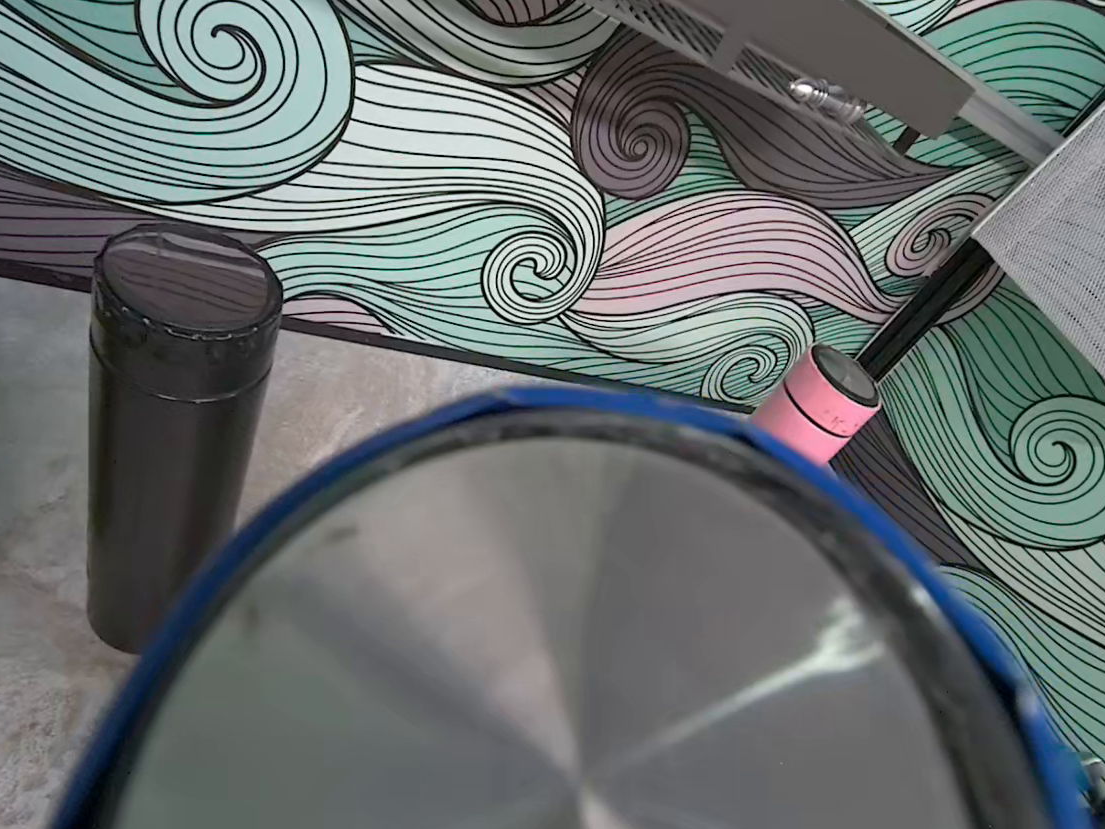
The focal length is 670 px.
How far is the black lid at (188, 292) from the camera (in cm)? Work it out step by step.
Actual size ≈ 6.6 cm
Edge pixels: (181, 398), (193, 226)
Size in the image = sqrt((193 - 181)^2 + (398 - 226)^2) = 172 px
Distance = focal length * actual size / size in the image = 670 * 6.6 / 172 = 25.7 cm
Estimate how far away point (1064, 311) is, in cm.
63.8
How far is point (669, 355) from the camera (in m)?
0.80
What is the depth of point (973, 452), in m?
0.77
